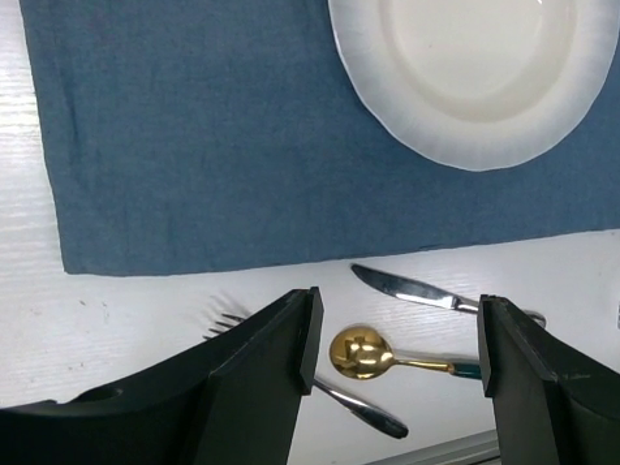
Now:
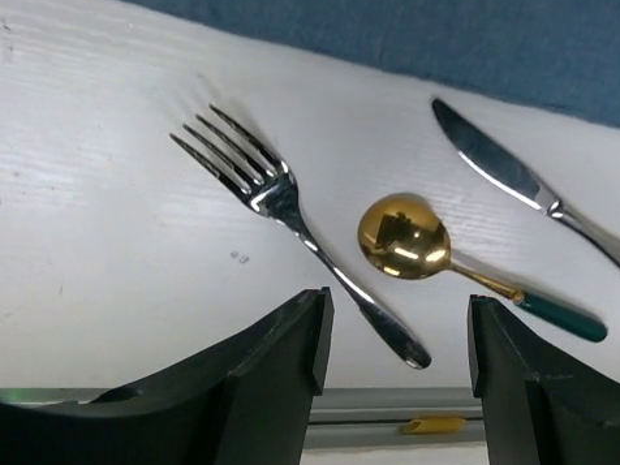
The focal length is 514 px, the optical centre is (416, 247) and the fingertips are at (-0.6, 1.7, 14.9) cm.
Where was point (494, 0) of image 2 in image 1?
[366, 206]
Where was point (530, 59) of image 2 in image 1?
[400, 227]
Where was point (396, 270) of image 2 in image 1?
[365, 374]
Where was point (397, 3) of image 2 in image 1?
[311, 226]
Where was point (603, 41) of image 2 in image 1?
[442, 202]
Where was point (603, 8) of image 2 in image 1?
[434, 187]
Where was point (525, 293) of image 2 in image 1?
[455, 364]
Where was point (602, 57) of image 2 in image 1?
[445, 211]
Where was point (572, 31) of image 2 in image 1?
[419, 205]
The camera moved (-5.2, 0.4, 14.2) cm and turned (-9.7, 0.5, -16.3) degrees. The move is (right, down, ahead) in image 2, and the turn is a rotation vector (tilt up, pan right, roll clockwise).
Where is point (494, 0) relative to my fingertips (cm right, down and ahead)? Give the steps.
Match in image 1: (366, 206)
Lens distortion: small
Without the rotation = (366, 206) rotated by (9.7, -0.5, 16.3) degrees = (386, 104)
Shift in x = 386 - 494 = -108 px
Pixels from centre = 386 - 416 = -30 px
Depth = (focal length * move right - pixels from centre * move ahead) / shift = (514 * (-5.2) - (-30) * 14.2) / (-108) = (-2672.8 - (-426)) / (-108) = -2246.8 / (-108) = 20.8 cm
Right of the camera = (x - centre x) * depth / focal length = (494 - 416) * 20.8 / 514 = 3.2 cm
Down from the camera = (y - centre y) * depth / focal length = (0 - 247) * 20.8 / 514 = -10.0 cm
Offset = (right, down, depth) - fingertips = (3.2, -10.0, 20.8) - (-0.6, 1.7, 14.9) = (3.8, -11.7, 5.9) cm
Between the fingers? no
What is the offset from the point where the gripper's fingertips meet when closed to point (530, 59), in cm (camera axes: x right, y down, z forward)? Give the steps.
Match in image 1: (400, 227)
Lens distortion: small
Without the rotation = (400, 227) rotated by (9.7, -0.5, 16.3) degrees = (414, 135)
Shift in x = 414 - 530 = -116 px
Pixels from centre = 414 - 416 = -2 px
Depth = (focal length * move right - pixels from centre * move ahead) / shift = (514 * (-5.2) - (-2) * 14.2) / (-116) = (-2672.8 - (-28.4)) / (-116) = -2644.4 / (-116) = 22.8 cm
Right of the camera = (x - centre x) * depth / focal length = (530 - 416) * 22.8 / 514 = 5.1 cm
Down from the camera = (y - centre y) * depth / focal length = (59 - 247) * 22.8 / 514 = -8.3 cm
Offset = (right, down, depth) - fingertips = (5.1, -8.3, 22.8) - (-0.6, 1.7, 14.9) = (5.7, -10.0, 7.9) cm
Between the fingers? no
